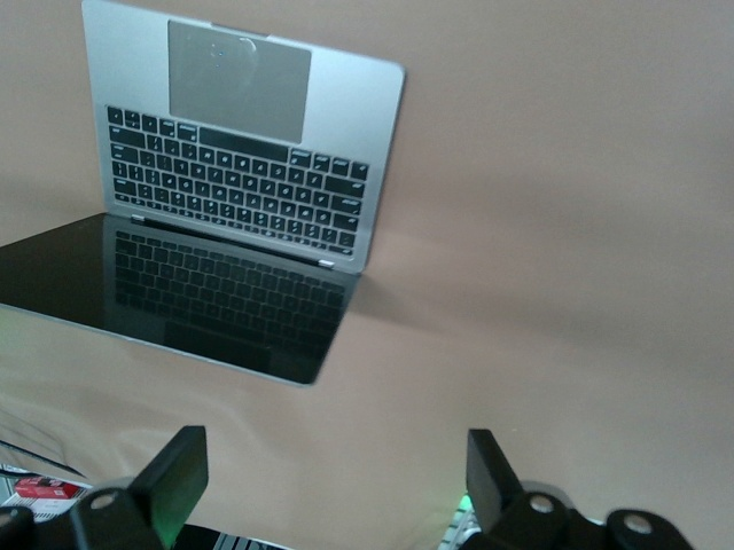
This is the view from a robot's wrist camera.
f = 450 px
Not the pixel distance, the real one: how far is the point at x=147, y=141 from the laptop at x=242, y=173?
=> approximately 10.5 cm
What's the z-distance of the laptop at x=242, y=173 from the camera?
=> approximately 45.5 cm
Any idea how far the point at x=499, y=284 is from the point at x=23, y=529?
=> approximately 43.7 cm
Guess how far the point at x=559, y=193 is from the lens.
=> approximately 42.3 cm
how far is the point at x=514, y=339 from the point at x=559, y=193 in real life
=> approximately 17.2 cm
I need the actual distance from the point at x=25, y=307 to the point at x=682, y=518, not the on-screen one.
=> approximately 77.7 cm
